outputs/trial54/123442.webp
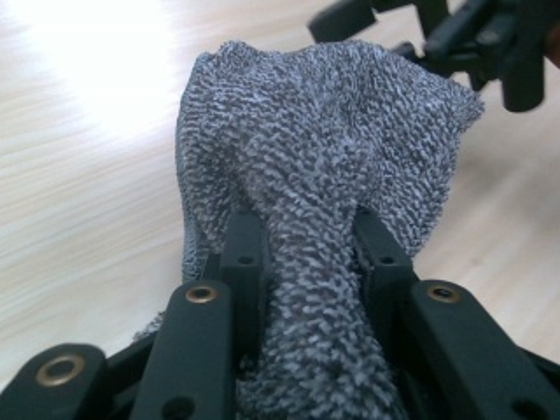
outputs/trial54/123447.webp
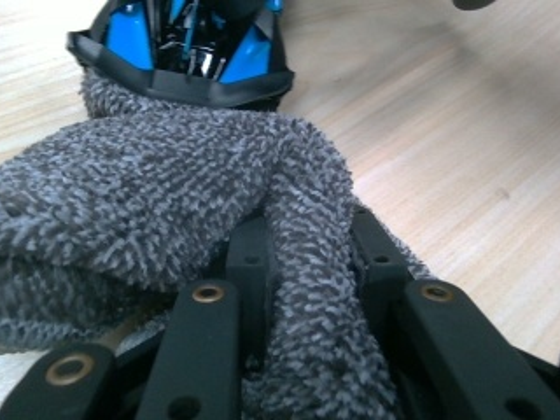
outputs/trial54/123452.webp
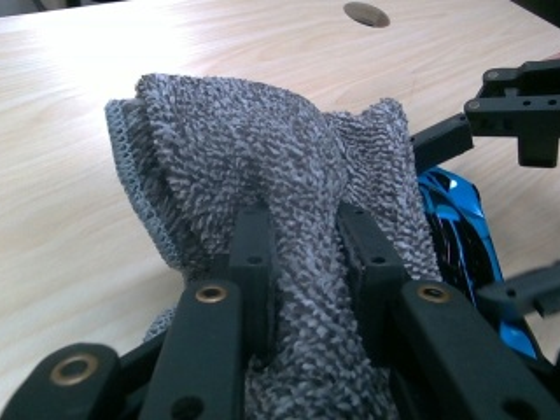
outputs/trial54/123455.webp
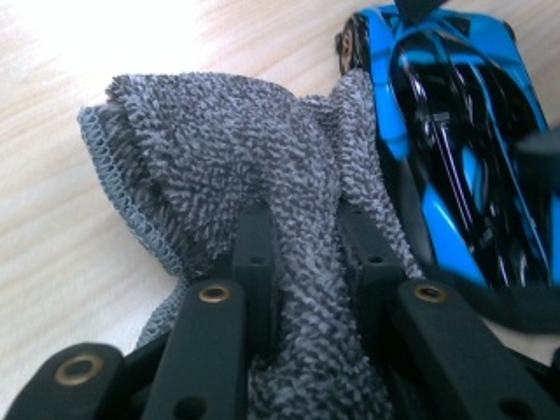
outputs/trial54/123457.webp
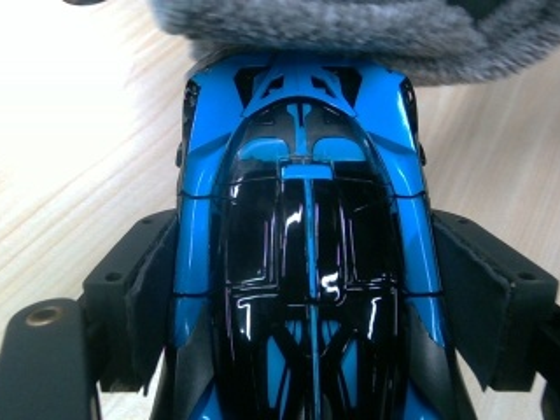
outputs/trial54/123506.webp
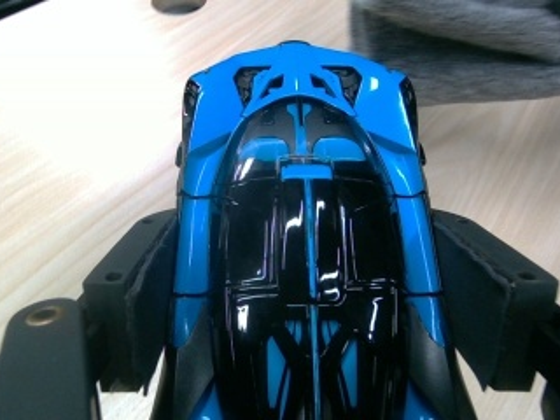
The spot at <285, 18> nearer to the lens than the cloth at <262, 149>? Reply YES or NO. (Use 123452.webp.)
NO
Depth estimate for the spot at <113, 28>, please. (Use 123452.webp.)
Around 27.9 cm
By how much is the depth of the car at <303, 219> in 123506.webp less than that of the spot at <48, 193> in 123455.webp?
4.9 cm
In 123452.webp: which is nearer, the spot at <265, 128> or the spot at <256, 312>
The spot at <256, 312>
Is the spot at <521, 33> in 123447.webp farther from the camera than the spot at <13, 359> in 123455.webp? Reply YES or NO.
YES
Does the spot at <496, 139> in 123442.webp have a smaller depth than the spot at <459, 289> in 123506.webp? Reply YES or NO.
NO
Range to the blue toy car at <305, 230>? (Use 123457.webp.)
Around 7.8 cm
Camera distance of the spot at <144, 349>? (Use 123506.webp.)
Around 7.0 cm
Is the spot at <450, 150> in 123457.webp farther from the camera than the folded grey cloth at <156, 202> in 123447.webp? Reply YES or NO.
YES
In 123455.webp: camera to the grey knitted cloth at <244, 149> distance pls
Around 8.9 cm
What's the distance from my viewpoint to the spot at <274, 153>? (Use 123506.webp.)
Around 8.8 cm
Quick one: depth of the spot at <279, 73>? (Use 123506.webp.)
Around 10.0 cm
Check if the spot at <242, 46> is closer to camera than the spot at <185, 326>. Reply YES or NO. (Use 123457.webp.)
NO
